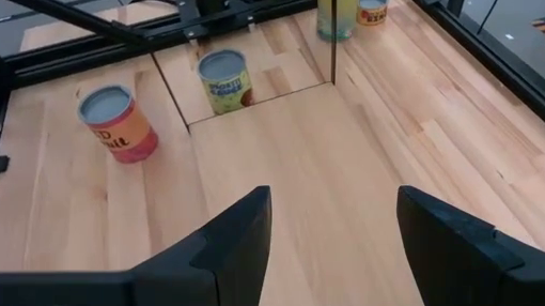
Roughly how long would you say the small can @ <110, 113> is? (in inches)
It comes to about 4.1 in.

How far off is the small can @ <110, 113> from whoever took this picture? (in inches)
Around 16.1 in.

